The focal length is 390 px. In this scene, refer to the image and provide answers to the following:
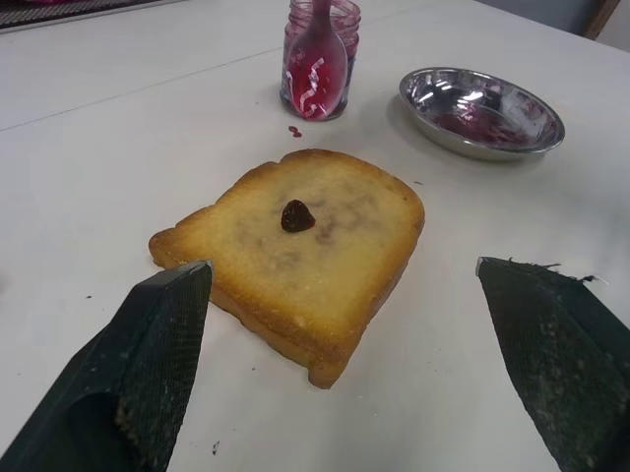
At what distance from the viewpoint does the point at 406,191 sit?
244 millimetres

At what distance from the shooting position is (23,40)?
35.0cm

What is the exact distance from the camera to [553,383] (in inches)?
2.84

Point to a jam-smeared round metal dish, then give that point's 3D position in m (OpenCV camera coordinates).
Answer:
(482, 111), at (0.157, -0.121, 0.361)

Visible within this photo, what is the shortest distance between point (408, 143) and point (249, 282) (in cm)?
19.8

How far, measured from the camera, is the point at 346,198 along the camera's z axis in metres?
0.232

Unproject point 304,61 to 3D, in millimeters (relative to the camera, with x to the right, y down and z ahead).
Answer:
(-7, -131, 283)

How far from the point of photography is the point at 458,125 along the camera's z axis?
341 mm

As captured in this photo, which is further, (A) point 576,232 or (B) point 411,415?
(A) point 576,232

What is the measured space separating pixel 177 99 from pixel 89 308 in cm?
19.8

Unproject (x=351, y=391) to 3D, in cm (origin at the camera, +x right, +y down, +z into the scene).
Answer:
(1.6, 6.6, 17.0)

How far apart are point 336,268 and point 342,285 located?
10mm

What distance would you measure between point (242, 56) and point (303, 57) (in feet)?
0.421

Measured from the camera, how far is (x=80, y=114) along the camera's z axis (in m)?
0.285

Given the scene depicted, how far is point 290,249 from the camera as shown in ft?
0.649

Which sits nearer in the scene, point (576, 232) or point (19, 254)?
point (19, 254)

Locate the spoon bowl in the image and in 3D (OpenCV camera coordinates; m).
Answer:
(321, 66), at (0.005, -0.128, 0.284)

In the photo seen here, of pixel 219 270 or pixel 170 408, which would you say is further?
pixel 219 270

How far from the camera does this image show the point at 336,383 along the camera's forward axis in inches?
6.78
